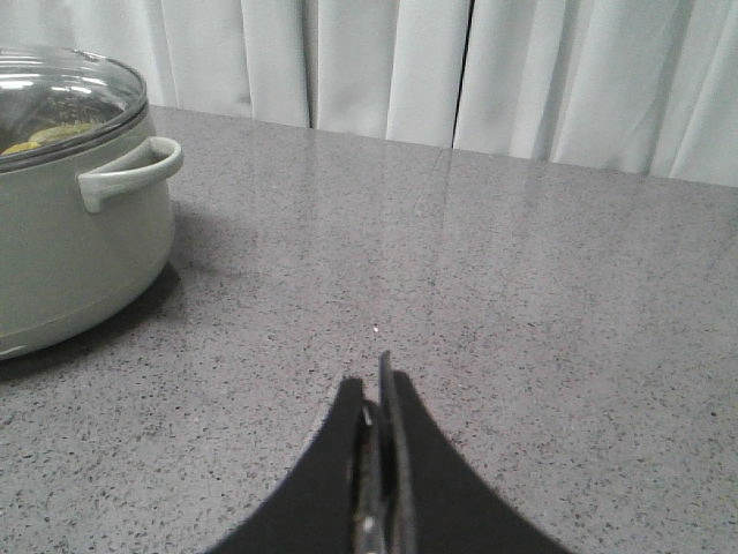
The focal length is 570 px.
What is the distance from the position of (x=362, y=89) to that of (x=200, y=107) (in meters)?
0.24

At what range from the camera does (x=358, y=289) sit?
46.1 centimetres

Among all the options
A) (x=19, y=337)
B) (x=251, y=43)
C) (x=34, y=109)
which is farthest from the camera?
(x=251, y=43)

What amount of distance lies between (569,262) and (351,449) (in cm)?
46.9

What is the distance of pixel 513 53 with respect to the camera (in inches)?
26.77

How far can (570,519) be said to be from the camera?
0.968 feet

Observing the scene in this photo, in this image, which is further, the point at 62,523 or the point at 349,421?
the point at 62,523

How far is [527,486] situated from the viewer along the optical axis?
0.31 meters

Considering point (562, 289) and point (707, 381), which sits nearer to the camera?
point (707, 381)

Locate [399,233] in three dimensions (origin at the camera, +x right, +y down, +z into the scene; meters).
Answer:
(0.033, -0.029, 0.545)

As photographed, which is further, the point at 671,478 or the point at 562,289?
the point at 562,289

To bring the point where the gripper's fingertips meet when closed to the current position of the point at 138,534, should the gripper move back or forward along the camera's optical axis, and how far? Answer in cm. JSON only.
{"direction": "forward", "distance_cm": 15.9}

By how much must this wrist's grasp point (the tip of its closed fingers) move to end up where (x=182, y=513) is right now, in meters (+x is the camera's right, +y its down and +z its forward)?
(-0.094, 0.093, 0.170)

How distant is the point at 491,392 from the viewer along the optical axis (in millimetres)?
369

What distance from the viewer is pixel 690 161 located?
2.249 ft

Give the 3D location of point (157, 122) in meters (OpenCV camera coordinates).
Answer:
(-0.281, -0.190, 0.773)

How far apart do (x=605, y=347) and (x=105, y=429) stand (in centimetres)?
33.6

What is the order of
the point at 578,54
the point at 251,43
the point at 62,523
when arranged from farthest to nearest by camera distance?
the point at 251,43
the point at 578,54
the point at 62,523

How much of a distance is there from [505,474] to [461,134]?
51.4cm

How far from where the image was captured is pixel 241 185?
2.035 ft

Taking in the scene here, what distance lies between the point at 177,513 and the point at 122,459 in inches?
1.91

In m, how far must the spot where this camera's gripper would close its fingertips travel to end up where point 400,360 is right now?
0.28

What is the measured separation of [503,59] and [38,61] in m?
0.49

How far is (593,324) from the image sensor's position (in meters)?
0.44

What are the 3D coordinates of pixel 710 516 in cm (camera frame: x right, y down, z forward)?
(18.2, 13.3, 30.0)

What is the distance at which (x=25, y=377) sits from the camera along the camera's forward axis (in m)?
0.36

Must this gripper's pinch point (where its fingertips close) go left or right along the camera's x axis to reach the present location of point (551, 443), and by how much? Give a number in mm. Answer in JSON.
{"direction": "right", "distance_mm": 107}
